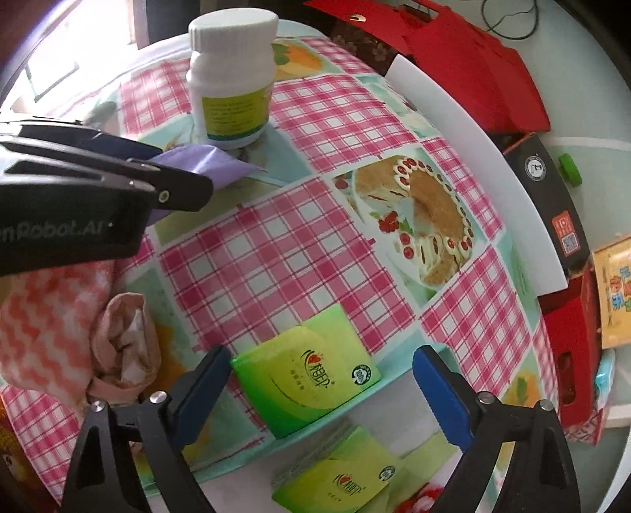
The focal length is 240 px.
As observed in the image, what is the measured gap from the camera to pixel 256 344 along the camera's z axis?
12.4 cm

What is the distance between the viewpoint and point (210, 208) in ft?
0.449

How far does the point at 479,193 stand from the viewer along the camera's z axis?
8.03 inches

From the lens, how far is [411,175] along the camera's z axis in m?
0.184

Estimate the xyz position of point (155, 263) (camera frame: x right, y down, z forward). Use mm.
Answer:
(-97, -9, 119)

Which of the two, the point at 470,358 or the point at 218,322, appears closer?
the point at 218,322

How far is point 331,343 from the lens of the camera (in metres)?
0.112

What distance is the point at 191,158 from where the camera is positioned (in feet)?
0.359

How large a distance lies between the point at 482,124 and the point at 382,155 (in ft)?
0.574

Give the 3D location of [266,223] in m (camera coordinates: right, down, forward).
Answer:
(-0.033, -0.034, 0.144)

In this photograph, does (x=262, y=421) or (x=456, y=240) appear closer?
(x=262, y=421)

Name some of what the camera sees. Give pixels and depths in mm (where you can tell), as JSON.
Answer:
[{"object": "white board", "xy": [492, 166], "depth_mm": 218}, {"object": "pink-and-white cloth", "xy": [43, 328]}, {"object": "rolled pink sock", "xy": [126, 347], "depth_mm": 90}, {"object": "pill bottle", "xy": [233, 79], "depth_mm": 92}, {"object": "black box", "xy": [551, 205]}, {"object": "green tissue pack", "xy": [308, 379], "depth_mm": 105}]

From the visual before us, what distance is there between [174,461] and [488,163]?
14.04 inches

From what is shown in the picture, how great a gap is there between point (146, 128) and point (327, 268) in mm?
195

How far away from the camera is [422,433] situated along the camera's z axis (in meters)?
0.130

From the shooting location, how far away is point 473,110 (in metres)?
0.204

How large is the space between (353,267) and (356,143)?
4.33 inches

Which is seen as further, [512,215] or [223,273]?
[512,215]
